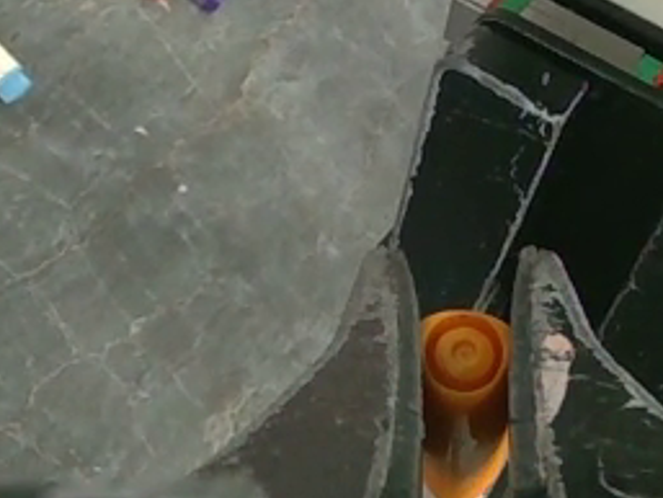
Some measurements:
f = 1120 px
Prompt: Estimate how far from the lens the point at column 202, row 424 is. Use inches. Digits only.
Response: 14.2

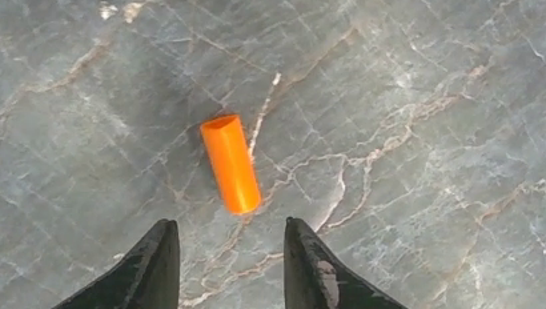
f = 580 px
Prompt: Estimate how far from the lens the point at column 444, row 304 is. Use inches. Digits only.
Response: 8.6

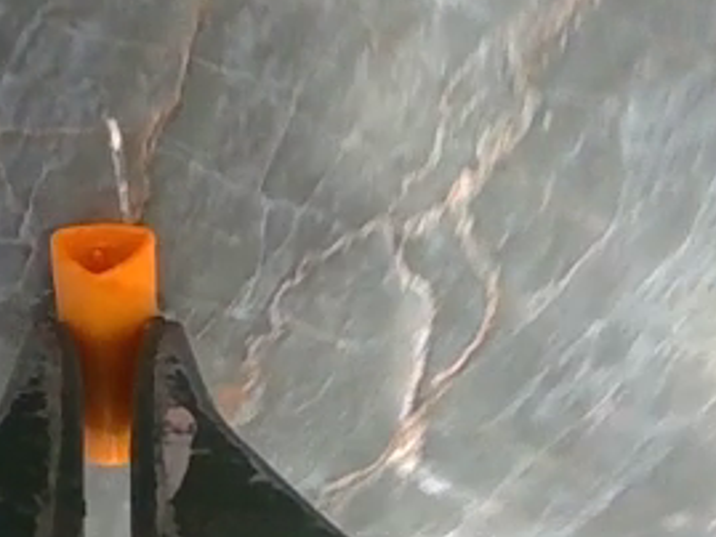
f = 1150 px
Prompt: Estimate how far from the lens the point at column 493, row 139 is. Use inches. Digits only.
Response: 5.5

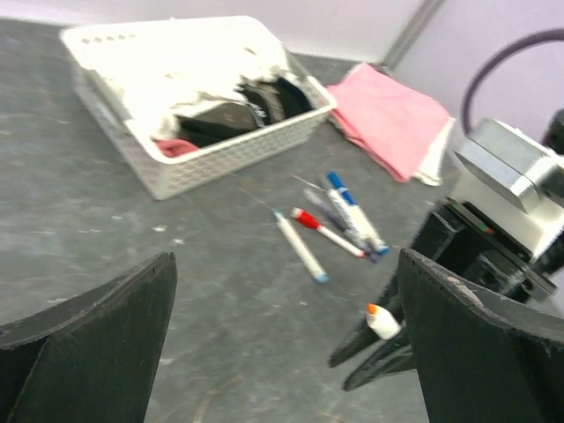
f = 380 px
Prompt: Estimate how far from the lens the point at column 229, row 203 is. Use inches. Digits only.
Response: 19.0

